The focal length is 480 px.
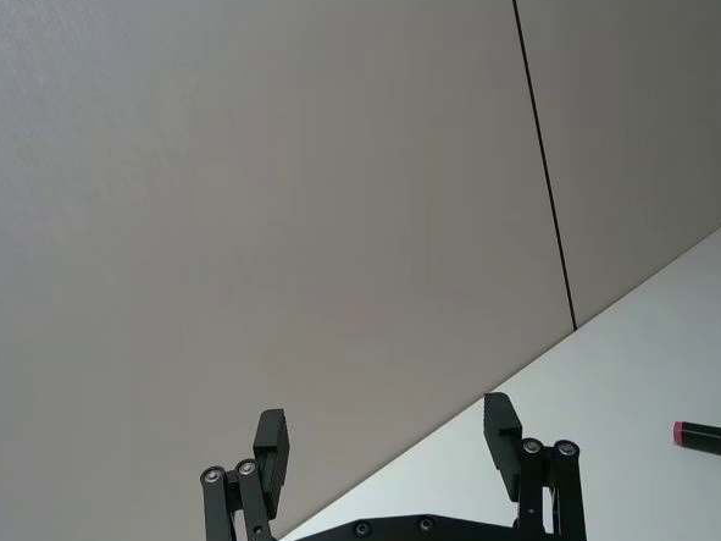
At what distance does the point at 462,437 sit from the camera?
40.3 centimetres

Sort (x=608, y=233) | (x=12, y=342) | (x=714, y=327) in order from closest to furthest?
1. (x=12, y=342)
2. (x=714, y=327)
3. (x=608, y=233)

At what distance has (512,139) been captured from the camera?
42.3 centimetres

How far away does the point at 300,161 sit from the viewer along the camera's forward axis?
332mm

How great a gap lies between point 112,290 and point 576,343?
0.411 meters

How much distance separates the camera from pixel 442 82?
1.248ft

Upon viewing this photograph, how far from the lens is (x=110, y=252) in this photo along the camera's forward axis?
281mm

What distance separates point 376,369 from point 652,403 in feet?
0.723

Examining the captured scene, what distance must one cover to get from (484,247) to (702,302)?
0.251 metres

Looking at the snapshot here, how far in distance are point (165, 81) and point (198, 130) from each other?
33mm

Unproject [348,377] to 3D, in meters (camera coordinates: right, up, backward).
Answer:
(-0.009, -0.082, -0.368)

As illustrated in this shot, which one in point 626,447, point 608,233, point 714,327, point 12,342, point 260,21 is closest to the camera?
point 12,342

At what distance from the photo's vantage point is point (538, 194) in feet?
1.461

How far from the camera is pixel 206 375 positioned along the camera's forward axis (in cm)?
31.7

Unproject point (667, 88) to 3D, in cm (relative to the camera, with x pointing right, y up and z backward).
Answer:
(34.1, 20.2, -51.8)

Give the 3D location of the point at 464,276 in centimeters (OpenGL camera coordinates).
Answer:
(8.9, -0.5, -41.3)

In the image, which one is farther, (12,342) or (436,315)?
(436,315)

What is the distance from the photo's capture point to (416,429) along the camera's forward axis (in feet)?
1.332

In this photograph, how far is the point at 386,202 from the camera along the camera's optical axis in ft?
1.208

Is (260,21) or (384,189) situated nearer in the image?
(260,21)

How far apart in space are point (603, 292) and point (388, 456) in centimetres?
29.2

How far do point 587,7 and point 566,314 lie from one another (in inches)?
11.71

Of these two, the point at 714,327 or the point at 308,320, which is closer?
the point at 308,320
